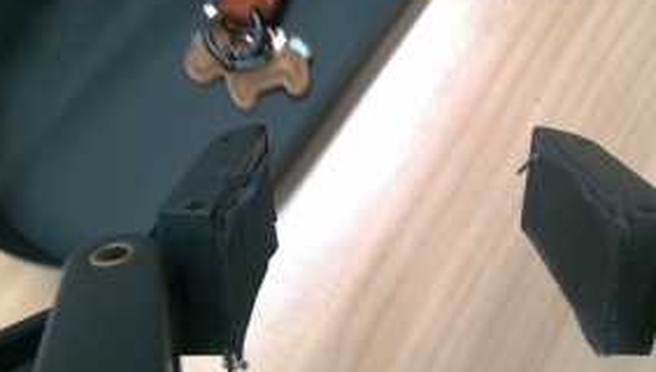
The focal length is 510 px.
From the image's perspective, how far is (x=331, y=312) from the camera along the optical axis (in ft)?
0.69

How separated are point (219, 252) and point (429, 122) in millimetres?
160

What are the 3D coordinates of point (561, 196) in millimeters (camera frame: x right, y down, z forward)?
(45, 2, 94)

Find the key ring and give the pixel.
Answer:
[254,22]

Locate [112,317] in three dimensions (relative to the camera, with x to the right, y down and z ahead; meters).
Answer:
(-0.026, 0.016, 0.065)

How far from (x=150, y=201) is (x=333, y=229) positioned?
82 millimetres

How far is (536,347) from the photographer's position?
20.0cm

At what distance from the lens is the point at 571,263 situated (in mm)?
91

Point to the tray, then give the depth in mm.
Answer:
(50, 103), 242 mm

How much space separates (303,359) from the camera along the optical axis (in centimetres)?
20.9

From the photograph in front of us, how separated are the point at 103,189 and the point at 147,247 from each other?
0.556ft

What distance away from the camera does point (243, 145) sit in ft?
0.33

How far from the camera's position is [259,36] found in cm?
23.1

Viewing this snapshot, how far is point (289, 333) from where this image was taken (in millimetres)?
211

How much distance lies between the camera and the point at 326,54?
23.3 cm

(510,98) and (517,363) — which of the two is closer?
(517,363)

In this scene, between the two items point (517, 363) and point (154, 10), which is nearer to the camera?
point (517, 363)

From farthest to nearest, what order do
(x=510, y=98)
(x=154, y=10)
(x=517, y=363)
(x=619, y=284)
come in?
(x=154, y=10) → (x=510, y=98) → (x=517, y=363) → (x=619, y=284)

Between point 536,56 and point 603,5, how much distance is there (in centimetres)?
4.2
